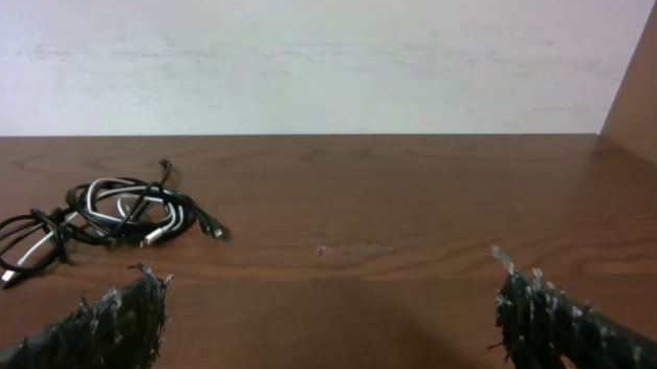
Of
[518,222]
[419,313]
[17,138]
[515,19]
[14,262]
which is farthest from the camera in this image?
[17,138]

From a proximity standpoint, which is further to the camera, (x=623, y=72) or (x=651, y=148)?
(x=623, y=72)

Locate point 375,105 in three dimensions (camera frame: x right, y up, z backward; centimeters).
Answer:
(8.3, 14.0, -60.4)

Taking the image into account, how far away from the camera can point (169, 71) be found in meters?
0.554

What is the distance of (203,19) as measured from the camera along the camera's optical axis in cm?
51.8

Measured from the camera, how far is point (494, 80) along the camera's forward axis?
0.592 metres

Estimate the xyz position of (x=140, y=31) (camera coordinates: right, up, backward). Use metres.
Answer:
(-0.293, 0.239, -0.521)

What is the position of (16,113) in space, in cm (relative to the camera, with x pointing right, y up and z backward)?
(-54.2, 12.3, -57.5)

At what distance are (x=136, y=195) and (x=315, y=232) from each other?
24.3cm

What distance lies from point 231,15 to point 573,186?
1.862 ft

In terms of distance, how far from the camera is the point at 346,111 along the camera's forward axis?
0.607 meters

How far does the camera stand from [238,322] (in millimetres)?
282

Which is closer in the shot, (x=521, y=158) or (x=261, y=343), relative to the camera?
(x=261, y=343)

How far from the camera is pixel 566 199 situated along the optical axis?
1.504ft

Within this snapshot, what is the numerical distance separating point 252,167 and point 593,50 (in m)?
0.601

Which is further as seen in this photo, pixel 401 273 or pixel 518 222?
pixel 518 222

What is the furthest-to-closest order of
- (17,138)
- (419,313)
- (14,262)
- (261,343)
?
(17,138) > (14,262) > (419,313) > (261,343)

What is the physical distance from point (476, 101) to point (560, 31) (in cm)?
16.2

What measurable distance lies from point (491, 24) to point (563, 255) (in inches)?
14.93

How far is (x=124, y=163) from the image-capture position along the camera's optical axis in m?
0.513

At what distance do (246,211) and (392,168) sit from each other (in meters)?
0.232

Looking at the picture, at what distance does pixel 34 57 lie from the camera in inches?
20.88

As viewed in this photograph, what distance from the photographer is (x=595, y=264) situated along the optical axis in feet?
1.154
